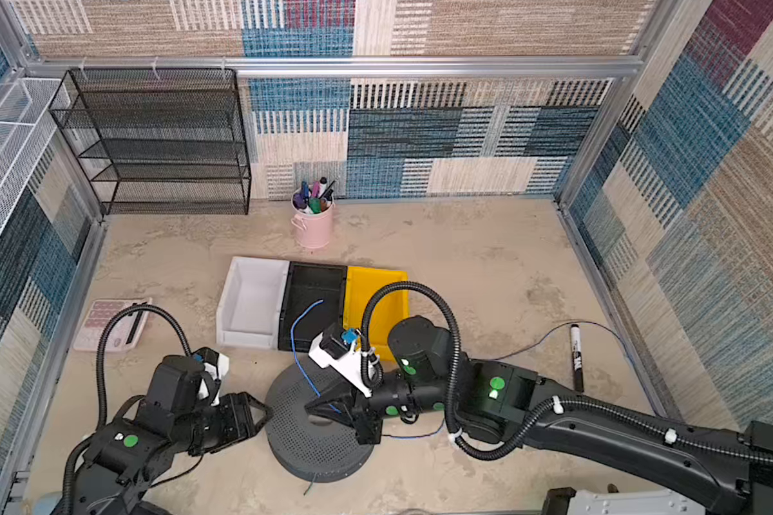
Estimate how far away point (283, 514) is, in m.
0.784
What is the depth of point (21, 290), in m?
0.946
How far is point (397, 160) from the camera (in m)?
1.207
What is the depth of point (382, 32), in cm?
94.7
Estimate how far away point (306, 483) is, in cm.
80.1
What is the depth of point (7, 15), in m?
0.882
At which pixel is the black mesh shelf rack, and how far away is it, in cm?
(152, 141), 112.8 cm
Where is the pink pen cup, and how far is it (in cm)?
(315, 231), 110.4 cm
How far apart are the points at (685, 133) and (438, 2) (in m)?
0.504
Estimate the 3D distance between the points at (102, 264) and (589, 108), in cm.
115.6
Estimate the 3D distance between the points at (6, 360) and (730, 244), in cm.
124.8
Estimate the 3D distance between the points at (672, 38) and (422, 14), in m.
0.466
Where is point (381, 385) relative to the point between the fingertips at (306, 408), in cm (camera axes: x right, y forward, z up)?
9.3, -6.2, 4.9
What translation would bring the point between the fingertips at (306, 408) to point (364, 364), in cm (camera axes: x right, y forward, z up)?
7.1, -7.5, 7.8
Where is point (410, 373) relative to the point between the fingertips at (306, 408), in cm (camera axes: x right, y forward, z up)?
11.9, -11.2, 7.7
